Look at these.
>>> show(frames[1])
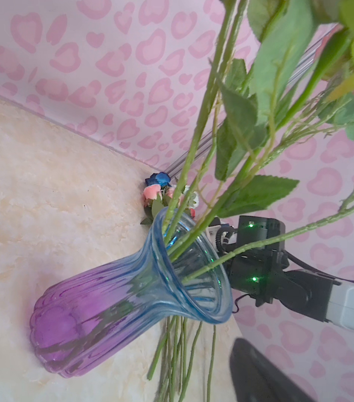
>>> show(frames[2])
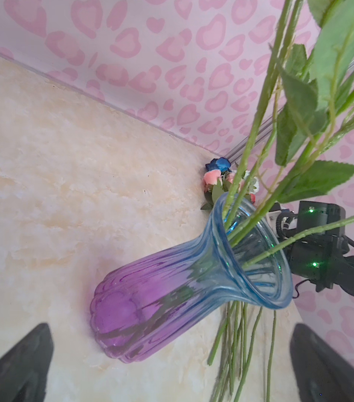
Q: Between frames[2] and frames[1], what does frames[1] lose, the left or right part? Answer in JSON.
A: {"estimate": "left"}
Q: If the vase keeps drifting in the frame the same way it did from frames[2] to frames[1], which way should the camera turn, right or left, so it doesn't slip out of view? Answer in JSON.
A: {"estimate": "left"}
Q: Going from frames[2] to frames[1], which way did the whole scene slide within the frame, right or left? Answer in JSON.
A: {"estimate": "left"}
